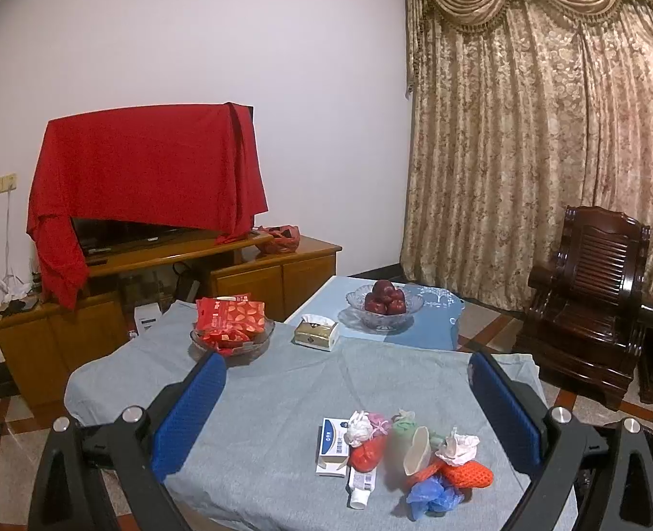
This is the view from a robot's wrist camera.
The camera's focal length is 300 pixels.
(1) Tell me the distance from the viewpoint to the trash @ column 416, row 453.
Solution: 39.1 centimetres.
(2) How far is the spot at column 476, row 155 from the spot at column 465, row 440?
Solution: roughly 243.7 centimetres
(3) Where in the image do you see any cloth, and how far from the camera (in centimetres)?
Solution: column 259, row 438, 52.6 centimetres
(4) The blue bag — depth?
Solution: Close to 33.0 centimetres.
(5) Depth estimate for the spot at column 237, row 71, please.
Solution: Around 154.7 centimetres.
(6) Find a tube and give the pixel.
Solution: column 362, row 479
